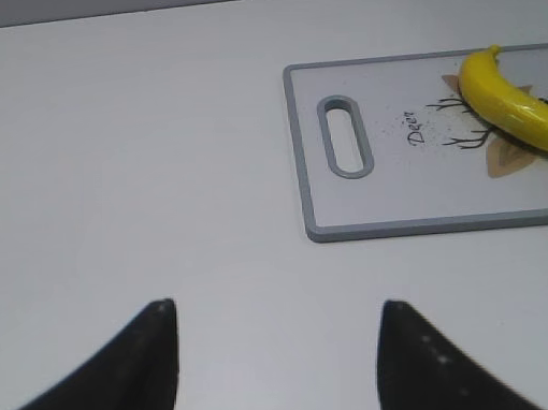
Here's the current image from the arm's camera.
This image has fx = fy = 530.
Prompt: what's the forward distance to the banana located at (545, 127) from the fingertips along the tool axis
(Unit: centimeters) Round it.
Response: Roughly 33 cm

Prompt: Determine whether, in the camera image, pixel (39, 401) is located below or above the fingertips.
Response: Below

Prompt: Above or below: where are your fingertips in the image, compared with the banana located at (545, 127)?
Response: Below

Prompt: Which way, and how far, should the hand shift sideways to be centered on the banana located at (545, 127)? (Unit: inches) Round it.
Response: 9 in to the right

